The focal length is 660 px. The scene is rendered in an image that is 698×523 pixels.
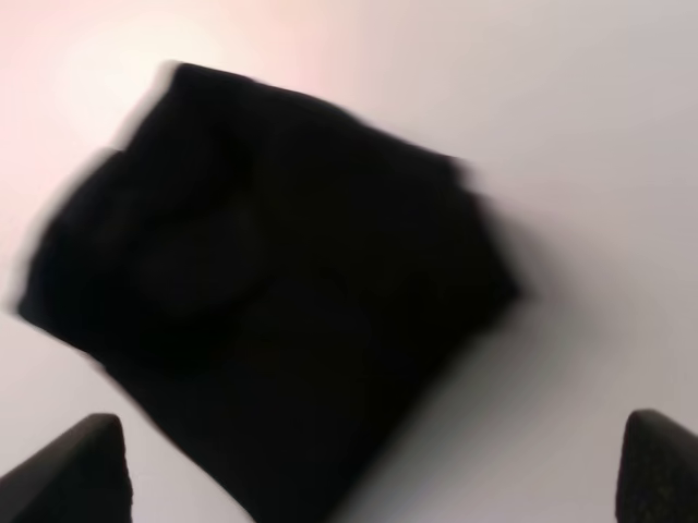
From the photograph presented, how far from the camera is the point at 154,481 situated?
376mm

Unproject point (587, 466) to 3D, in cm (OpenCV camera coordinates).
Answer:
(10.3, 8.9, 29.2)

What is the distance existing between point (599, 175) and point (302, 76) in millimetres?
166

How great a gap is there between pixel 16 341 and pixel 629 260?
370 mm

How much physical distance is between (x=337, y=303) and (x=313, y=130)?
91mm

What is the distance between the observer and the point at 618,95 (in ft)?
1.011

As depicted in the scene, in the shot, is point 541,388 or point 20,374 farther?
point 20,374

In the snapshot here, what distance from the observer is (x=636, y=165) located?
0.987 ft

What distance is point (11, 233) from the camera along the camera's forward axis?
44.4cm

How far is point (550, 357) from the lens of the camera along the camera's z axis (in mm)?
303

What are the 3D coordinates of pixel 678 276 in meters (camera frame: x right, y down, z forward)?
(0.140, 0.006, 0.288)

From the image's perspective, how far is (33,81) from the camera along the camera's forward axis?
0.455m

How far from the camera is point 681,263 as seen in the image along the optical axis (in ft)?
0.945

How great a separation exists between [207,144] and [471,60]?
0.473ft

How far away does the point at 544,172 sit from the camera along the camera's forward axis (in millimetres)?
317

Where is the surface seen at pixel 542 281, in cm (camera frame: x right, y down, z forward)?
(8.9, 0.9, 31.0)

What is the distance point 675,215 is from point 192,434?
25.9 centimetres

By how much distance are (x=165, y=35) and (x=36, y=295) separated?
6.92 inches

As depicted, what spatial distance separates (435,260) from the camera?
31.0 cm
